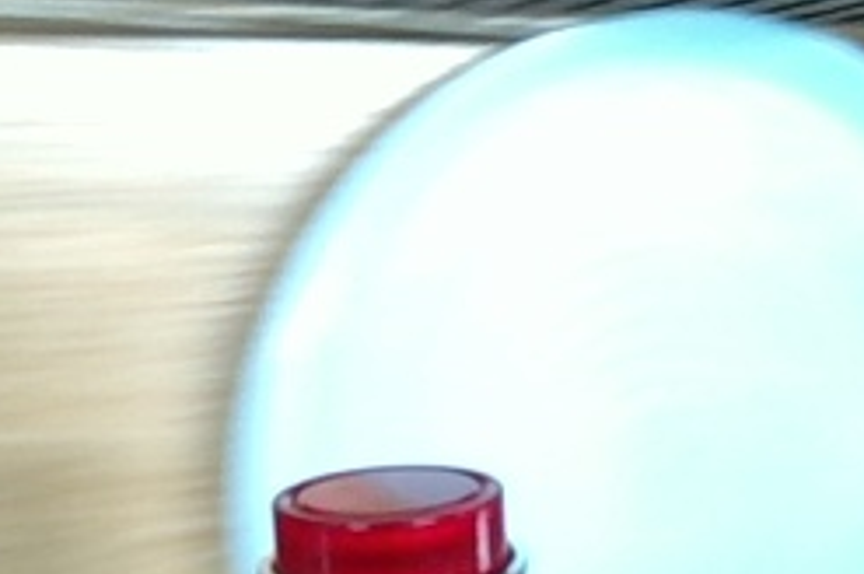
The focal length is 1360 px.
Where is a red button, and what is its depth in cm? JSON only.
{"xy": [390, 533], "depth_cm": 13.0}
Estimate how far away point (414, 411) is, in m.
0.28
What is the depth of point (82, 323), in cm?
25.7
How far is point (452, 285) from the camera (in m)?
0.28
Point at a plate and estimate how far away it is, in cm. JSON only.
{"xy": [676, 271], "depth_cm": 30.2}
